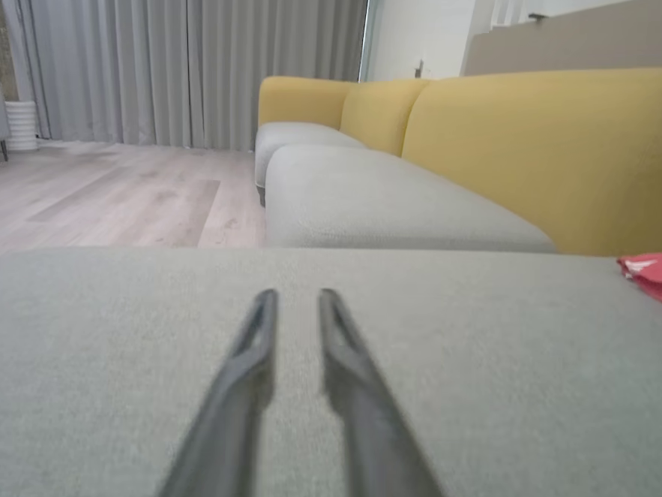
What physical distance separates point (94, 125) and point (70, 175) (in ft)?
4.692

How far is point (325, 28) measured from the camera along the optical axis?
3.331 meters

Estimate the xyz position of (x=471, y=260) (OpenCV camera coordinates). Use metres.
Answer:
(0.177, 0.015, 0.483)

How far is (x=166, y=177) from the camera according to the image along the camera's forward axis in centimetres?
226.2

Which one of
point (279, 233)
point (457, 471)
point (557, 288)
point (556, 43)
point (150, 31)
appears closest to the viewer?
point (457, 471)

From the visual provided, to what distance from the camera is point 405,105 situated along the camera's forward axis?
1705 mm

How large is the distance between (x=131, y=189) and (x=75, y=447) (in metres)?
2.042

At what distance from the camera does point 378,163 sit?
4.052 feet

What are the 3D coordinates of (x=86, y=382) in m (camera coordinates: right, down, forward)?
(-0.156, 0.085, 0.213)

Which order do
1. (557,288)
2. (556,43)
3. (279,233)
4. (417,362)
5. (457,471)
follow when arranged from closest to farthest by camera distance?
(457,471)
(417,362)
(557,288)
(279,233)
(556,43)

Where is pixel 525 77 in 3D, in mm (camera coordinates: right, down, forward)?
(521, -460, 1050)

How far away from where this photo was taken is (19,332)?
0.822 feet

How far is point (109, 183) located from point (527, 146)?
2035 mm

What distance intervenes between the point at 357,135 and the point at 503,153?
4.532 feet

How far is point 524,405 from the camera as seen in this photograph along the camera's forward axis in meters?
0.243

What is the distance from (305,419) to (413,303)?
169 millimetres

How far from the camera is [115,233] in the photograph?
1.361 m

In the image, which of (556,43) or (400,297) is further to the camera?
(556,43)

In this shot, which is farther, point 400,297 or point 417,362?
point 400,297

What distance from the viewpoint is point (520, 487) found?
192 millimetres

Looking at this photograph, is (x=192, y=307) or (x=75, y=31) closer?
(x=192, y=307)

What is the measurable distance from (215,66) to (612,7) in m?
2.979

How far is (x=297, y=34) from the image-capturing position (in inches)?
129.96
